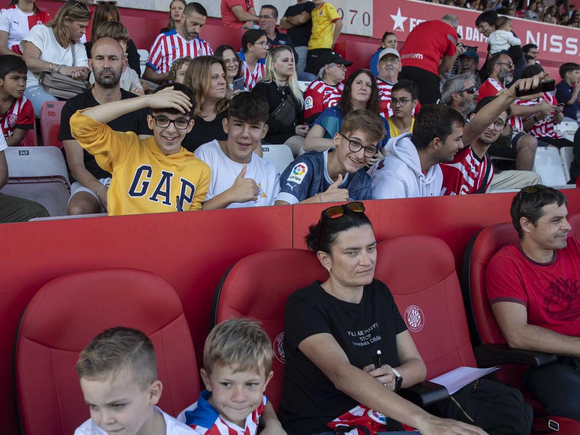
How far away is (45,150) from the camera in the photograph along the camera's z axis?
3596 millimetres

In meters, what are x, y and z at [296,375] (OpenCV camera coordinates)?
(0.02, 0.50, 1.96)

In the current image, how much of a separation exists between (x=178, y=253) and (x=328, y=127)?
2363mm

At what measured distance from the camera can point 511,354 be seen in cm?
245

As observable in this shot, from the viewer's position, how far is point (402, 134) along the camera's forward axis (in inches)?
152

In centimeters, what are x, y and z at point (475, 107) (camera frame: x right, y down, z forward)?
(158, -93, 566)

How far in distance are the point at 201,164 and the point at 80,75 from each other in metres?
2.22

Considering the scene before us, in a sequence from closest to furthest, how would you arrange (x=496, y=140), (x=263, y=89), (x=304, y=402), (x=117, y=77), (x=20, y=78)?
(x=304, y=402) < (x=117, y=77) < (x=20, y=78) < (x=263, y=89) < (x=496, y=140)

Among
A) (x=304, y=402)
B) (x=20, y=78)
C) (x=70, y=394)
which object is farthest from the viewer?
(x=20, y=78)

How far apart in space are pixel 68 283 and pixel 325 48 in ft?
20.9

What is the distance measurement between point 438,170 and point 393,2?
28.2 feet

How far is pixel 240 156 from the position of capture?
297 centimetres

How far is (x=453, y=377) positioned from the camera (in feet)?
7.74

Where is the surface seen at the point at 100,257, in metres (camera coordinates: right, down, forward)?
(-0.60, 0.13, 1.93)

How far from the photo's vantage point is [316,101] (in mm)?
5185

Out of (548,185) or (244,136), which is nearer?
(244,136)

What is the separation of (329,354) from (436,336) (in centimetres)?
78

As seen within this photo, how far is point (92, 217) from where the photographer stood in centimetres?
195

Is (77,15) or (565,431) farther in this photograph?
(77,15)

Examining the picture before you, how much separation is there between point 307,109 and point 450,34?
84.7 inches

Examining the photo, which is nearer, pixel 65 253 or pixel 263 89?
pixel 65 253

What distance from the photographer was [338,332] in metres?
1.99

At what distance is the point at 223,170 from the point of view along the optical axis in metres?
2.96
